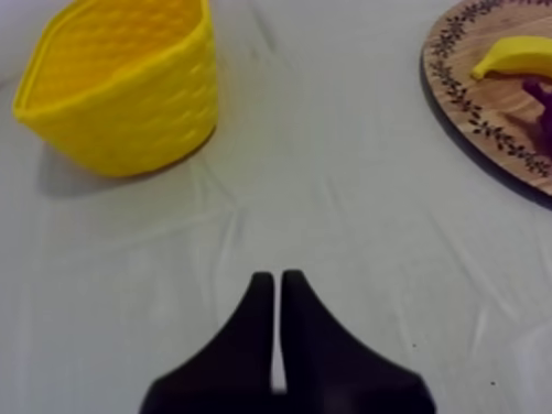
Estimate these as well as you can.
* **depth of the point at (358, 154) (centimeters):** 35.6
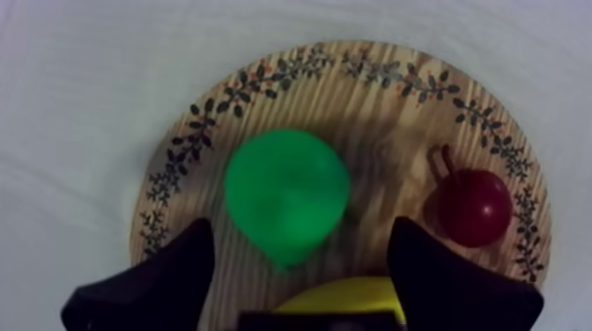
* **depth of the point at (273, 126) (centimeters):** 22.3
